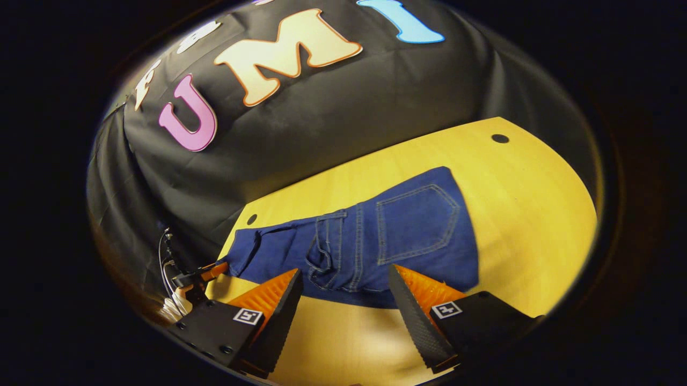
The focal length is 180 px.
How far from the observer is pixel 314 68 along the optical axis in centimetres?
32.9

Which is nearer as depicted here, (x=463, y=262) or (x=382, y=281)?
(x=463, y=262)

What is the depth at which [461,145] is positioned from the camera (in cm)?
36.5

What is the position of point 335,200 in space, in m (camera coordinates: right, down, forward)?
(-0.021, 0.010, 0.439)

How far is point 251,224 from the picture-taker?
555 mm

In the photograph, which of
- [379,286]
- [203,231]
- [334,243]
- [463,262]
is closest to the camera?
[463,262]

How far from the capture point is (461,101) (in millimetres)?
377

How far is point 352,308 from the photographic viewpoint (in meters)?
0.209

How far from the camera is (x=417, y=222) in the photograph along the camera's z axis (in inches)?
8.57

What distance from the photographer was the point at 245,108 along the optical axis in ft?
1.251

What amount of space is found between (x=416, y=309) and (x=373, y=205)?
0.735 ft

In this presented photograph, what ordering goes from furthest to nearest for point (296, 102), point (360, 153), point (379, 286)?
point (360, 153)
point (296, 102)
point (379, 286)

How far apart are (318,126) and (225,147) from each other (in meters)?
0.334

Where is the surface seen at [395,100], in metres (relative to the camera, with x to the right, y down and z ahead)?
(0.147, -0.314, 0.403)

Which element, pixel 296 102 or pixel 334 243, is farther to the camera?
pixel 296 102

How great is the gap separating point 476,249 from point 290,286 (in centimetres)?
20.3

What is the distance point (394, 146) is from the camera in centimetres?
50.7

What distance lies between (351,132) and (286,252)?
0.411 meters

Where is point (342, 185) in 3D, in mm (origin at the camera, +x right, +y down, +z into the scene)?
(-4, -38, 475)

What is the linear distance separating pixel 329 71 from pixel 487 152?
0.471 m

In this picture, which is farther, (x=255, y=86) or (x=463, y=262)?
(x=255, y=86)

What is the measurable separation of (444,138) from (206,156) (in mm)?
814

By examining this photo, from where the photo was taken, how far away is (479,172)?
0.280m
